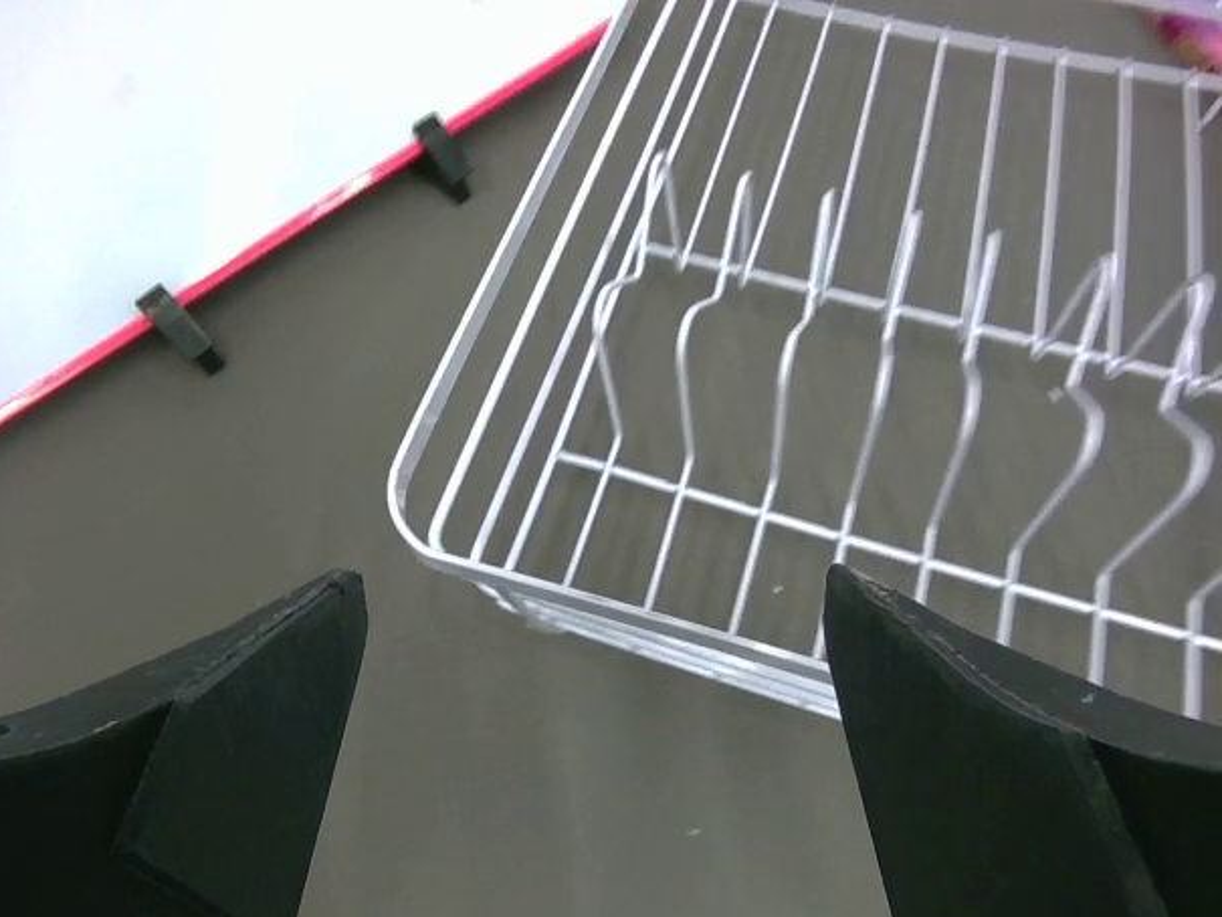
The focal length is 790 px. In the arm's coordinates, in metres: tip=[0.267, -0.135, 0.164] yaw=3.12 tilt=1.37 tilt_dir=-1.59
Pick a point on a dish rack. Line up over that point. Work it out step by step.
Dish rack: pixel (847, 287)
Where the gripper would land: (585, 737)
Gap right in the image ≈ 0.117 m
Gap up in the image ≈ 0.196 m
Image right, in the arm's axes = (cos(yaw), sin(yaw)) = (cos(3.12), sin(3.12)) = (-1.000, 0.022)
Image up, in the arm's axes = (-sin(yaw), cos(yaw)) = (-0.022, -1.000)
Move = gap right × image right + gap up × image up = 0.117 × (-1.000, 0.022) + 0.196 × (-0.022, -1.000) = (-0.121, -0.193) m
Goal = tip + move = (0.267, -0.135) + (-0.121, -0.193) = (0.146, -0.328) m
Distance to move = √((-0.121)² + (-0.193)²) = 0.228 m
Lined up before moving (within 0.02 m)? 0.228 ≥ 0.02, so no
